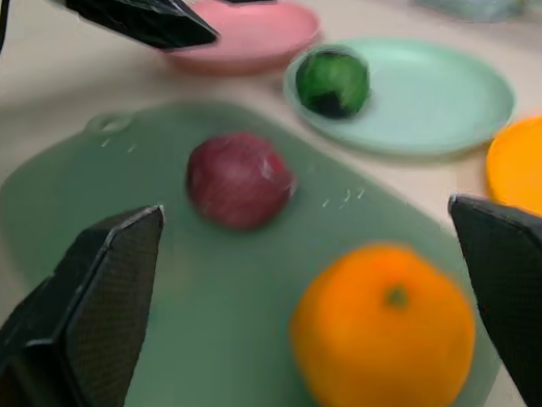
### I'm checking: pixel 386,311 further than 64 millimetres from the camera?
yes

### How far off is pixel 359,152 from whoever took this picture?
316 millimetres

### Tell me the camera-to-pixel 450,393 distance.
153 millimetres

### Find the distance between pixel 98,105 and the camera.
369 millimetres

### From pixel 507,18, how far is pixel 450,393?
536 millimetres

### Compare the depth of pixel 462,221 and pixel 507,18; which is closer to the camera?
pixel 462,221

